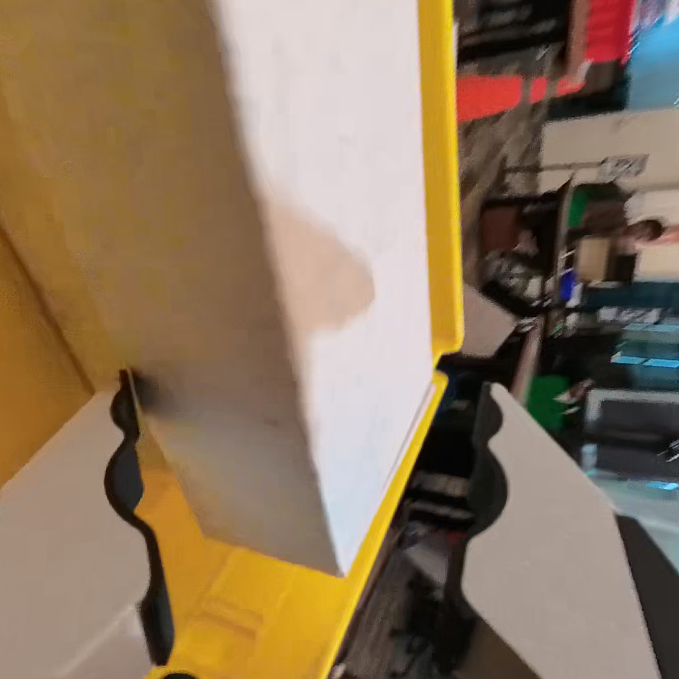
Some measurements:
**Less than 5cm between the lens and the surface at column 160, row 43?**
No

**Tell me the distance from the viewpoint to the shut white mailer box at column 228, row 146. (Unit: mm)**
Estimated at 92mm.

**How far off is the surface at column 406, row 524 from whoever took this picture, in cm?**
Roughly 314.7cm.

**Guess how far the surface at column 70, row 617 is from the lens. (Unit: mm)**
It's roughly 60mm from the lens.

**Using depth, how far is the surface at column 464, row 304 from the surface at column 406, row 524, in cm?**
Best guess: 146.8cm.

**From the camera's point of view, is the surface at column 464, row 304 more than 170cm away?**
Yes

